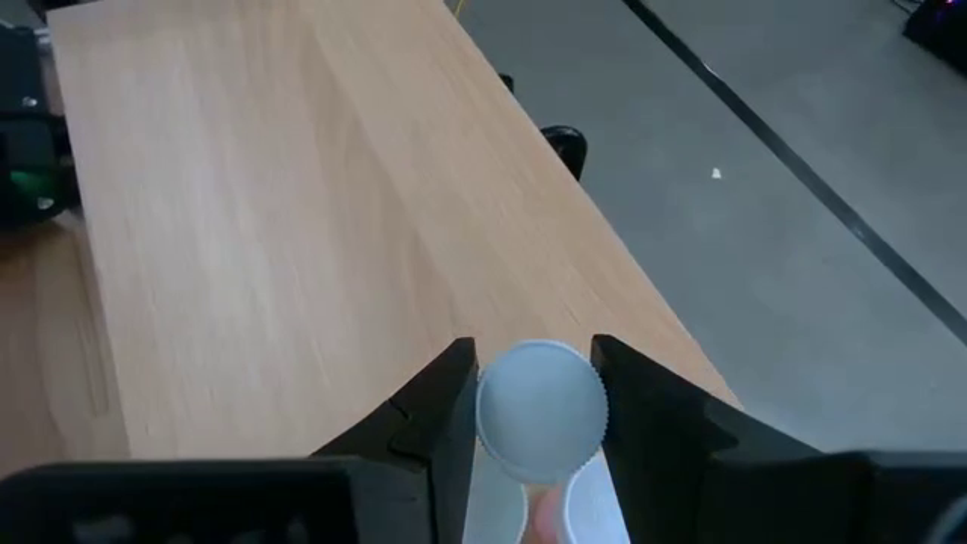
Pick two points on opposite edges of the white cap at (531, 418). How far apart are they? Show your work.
True span ≈ 2.4 cm
Opposite edges: (491, 455), (589, 366)
Span in pixels = sqrt((589 - 491)^2 + (455 - 366)^2) = 132 px
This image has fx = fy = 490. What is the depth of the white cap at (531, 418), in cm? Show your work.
Depth = focal length * true span / span in pixels = 490 * 2.4 / 132 = 8.9 cm
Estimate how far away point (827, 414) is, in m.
1.189
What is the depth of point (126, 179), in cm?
20.4
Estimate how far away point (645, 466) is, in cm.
7.5
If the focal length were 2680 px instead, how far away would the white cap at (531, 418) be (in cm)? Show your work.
Depth = focal length * true span / span in pixels = 2680 * 2.4 / 132 = 48.7 cm
